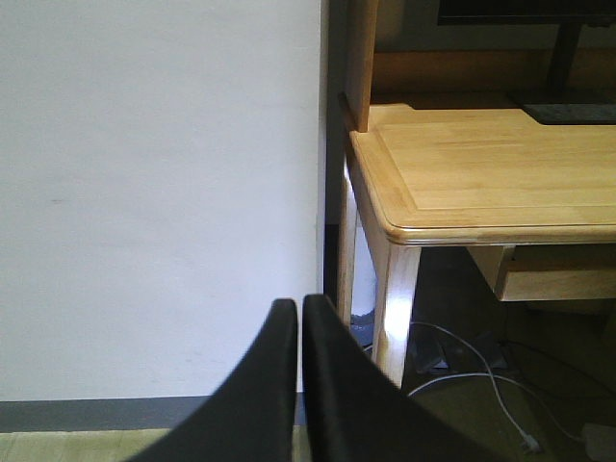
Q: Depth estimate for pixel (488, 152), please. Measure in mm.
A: Around 696 millimeters.
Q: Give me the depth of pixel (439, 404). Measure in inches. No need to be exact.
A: 47 inches.
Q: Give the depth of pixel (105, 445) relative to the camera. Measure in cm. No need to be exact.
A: Somewhere near 105 centimeters.
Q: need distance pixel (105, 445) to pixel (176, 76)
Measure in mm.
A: I get 817 millimeters.
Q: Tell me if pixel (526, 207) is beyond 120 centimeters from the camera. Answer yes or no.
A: no
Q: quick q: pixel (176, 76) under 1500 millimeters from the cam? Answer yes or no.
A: yes
